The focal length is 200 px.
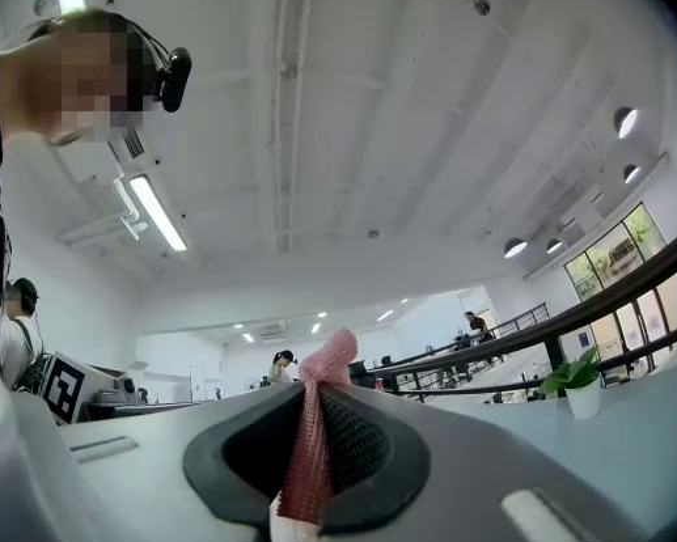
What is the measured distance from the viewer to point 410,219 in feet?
14.337

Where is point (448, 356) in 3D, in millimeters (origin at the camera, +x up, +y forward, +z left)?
(-502, 1074, -673)

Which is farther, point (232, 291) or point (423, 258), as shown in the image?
point (423, 258)

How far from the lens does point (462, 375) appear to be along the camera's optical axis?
3.729 meters

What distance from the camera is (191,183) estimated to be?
6.823 feet

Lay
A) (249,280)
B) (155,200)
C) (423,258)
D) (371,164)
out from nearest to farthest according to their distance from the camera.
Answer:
(155,200)
(371,164)
(249,280)
(423,258)

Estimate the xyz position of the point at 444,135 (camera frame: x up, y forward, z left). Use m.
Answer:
(2.179, 2.743, -1.753)

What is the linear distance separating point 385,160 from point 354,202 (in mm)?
868

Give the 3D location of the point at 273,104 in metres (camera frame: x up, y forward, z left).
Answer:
(1.739, 1.643, 0.616)

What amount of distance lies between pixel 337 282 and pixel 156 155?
3477 mm

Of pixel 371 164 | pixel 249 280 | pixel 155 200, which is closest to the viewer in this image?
pixel 155 200

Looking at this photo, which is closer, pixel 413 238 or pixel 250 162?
pixel 250 162

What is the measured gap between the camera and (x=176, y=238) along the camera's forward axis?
6.617 ft

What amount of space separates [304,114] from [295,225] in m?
1.900

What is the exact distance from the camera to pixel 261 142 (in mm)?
1946

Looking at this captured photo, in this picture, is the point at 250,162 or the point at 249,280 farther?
the point at 249,280

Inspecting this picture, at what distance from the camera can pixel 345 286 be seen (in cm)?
386.9

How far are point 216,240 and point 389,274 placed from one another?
136.54 inches

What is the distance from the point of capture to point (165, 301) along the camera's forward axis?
9.257ft

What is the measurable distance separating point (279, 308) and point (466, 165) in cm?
444.7

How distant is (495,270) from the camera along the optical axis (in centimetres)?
534.1

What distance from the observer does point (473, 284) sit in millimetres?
4952

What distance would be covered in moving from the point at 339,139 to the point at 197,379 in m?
5.971
